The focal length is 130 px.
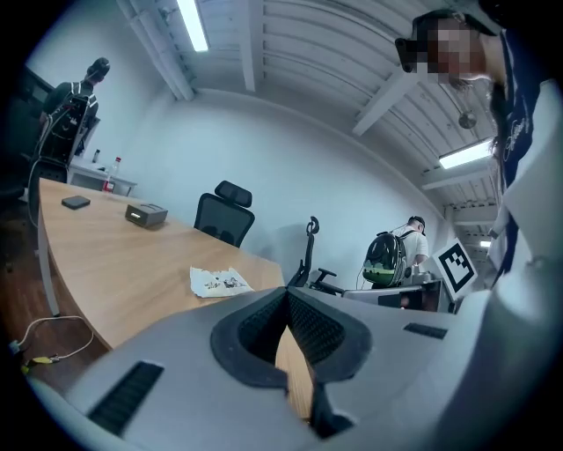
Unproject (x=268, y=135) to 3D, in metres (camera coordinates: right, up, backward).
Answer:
(-0.202, 1.206, -1.611)

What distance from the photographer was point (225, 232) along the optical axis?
3.699 feet

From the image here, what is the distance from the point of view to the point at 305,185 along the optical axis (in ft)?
5.49

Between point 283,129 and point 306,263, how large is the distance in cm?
176.6

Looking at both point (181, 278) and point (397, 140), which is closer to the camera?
point (181, 278)

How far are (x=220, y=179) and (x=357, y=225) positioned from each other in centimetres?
196.3

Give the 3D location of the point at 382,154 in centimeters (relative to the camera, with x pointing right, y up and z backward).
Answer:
(153.0, 107.4, -164.8)

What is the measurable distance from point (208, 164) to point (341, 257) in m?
2.22

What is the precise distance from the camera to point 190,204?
1.51m

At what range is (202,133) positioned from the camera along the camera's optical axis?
152.1cm

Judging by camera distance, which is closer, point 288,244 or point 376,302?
point 376,302

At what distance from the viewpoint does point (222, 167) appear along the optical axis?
5.132 ft

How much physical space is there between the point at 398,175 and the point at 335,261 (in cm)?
179.9

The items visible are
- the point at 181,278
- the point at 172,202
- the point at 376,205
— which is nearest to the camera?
the point at 181,278

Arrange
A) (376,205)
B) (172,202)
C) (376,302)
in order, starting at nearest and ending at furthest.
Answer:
(376,302) → (172,202) → (376,205)

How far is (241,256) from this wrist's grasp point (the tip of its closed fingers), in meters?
0.66

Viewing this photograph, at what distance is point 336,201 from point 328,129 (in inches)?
42.17

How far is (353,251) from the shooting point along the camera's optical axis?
174.9cm

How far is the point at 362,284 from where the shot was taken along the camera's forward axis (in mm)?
1720

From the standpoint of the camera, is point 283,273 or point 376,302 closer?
point 376,302

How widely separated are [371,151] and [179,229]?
7.972 feet

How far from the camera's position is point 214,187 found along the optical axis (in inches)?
61.17

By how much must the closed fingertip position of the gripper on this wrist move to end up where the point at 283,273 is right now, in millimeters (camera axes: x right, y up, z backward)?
(-7, -589, -1536)

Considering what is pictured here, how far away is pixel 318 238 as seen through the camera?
1700mm

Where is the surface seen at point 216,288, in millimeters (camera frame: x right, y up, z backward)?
(-170, -165, -298)

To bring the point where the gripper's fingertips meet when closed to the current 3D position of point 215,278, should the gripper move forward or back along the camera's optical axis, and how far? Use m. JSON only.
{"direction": "forward", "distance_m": 0.206}

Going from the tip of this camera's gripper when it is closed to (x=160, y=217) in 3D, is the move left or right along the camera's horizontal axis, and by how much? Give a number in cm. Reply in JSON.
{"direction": "left", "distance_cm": 65.9}
